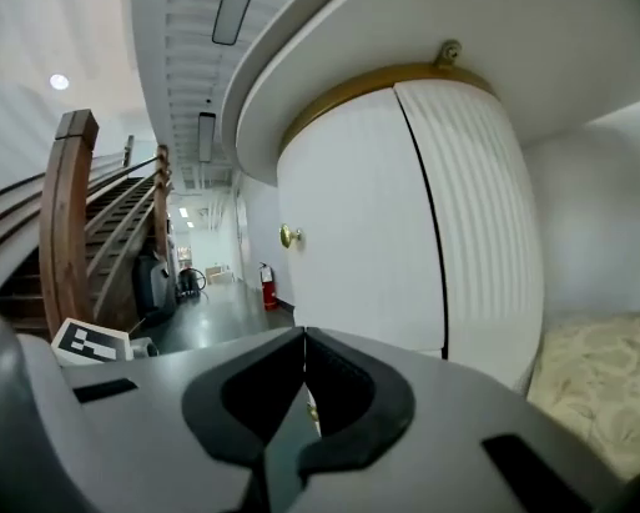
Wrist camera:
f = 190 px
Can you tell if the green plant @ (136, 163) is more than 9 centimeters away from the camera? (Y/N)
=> Not in the image
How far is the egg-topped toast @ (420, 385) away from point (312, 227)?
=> Egg-topped toast not found
Of point (362, 75) and point (185, 220), which sits deeper in the scene?
=> Point (185, 220)
Do you have the top knob in sight? (Y/N)
=> Y
